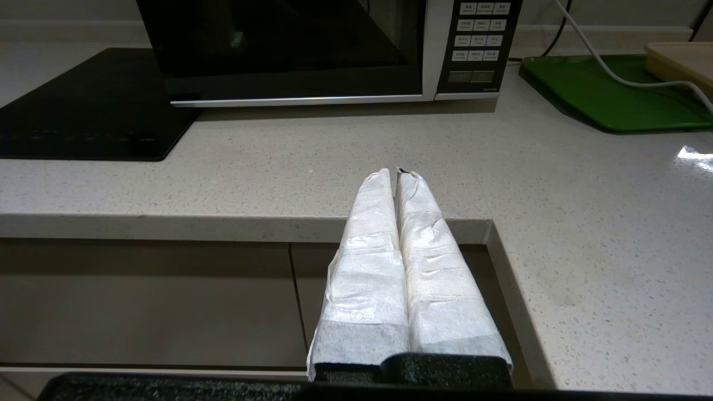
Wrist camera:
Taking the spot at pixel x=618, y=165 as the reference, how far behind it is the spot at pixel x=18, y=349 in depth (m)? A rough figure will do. 0.15 m.
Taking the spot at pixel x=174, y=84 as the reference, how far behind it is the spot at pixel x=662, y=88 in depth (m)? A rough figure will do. 0.12 m.
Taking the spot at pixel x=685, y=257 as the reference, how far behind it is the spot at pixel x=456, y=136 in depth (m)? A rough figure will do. 0.17 m.
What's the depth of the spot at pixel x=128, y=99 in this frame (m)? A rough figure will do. 0.59 m.
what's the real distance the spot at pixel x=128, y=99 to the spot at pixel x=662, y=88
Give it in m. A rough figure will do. 0.92 m.
